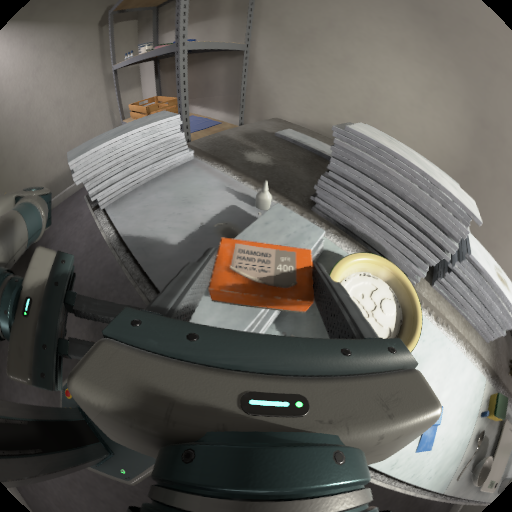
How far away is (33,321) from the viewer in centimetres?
9.0

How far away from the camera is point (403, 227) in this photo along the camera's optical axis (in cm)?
32.7

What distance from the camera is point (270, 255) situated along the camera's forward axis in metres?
0.199

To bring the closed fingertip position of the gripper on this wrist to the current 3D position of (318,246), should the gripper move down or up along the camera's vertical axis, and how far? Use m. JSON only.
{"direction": "up", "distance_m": 0.026}

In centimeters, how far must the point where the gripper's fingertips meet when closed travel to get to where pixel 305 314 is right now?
14.7

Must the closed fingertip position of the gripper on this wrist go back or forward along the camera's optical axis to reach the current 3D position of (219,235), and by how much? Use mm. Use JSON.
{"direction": "forward", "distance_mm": 177}

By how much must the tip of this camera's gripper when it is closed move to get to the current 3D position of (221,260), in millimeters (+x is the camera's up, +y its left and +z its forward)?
(6, 40, -16)

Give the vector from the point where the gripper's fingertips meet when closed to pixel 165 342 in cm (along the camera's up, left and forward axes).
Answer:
(-2.0, 3.9, -14.5)

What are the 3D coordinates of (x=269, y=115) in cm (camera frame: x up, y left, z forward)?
(77.2, -7.4, 94.7)

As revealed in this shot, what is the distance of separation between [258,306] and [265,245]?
61 millimetres

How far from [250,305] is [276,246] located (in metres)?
0.064

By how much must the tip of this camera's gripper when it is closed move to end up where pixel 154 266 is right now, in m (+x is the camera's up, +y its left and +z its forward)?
(-0.008, 0.187, 0.124)

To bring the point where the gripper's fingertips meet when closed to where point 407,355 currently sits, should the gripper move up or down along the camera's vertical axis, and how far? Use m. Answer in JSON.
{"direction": "down", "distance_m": 0.033}

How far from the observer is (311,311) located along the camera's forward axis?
1.023ft

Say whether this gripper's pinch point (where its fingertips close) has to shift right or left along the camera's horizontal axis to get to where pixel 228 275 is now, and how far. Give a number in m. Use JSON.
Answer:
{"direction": "left", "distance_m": 0.033}

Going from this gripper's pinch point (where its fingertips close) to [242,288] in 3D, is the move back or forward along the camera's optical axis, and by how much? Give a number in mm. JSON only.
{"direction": "back", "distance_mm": 31}

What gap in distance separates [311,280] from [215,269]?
0.294 feet

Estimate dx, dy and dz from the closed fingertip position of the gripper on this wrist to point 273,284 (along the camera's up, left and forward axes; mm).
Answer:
(-15, -8, -27)

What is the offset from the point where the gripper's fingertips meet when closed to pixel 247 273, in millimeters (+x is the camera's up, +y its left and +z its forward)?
(-5, 16, -23)

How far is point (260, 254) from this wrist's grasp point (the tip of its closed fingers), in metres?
0.015
